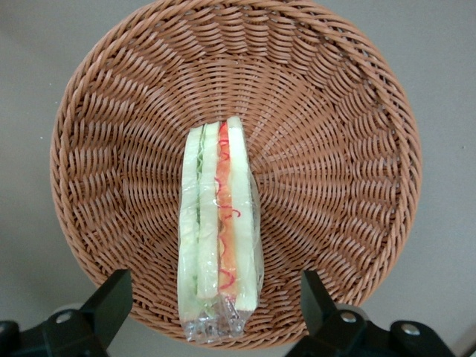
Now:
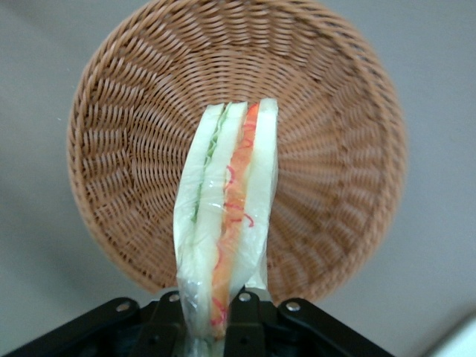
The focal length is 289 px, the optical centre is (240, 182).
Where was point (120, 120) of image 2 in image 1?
[109, 137]
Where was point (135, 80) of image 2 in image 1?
[125, 94]
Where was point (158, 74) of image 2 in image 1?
[149, 87]
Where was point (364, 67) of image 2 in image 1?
[372, 73]
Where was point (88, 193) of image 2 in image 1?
[76, 219]
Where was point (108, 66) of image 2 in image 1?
[95, 79]
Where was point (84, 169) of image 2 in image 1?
[70, 193]
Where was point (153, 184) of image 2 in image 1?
[147, 205]
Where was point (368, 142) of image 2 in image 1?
[379, 153]
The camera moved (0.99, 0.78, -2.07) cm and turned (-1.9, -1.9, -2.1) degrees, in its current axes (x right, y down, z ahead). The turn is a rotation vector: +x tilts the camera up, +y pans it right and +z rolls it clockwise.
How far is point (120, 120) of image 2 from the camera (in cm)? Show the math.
In image 1: (109, 137)
Lens distortion: small
Without the rotation = (109, 137) rotated by (1.9, 1.9, 2.1) degrees = (122, 123)
Parallax in y = 123 - 120 = 3 px, too small to triangulate
Depth: about 28.1 cm
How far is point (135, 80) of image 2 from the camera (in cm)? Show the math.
In image 1: (125, 94)
Lens distortion: small
Without the rotation = (125, 94) rotated by (1.9, 1.9, 2.1) degrees = (138, 81)
Parallax in x = 138 - 135 = 3 px, too small to triangulate
Depth: about 26.7 cm
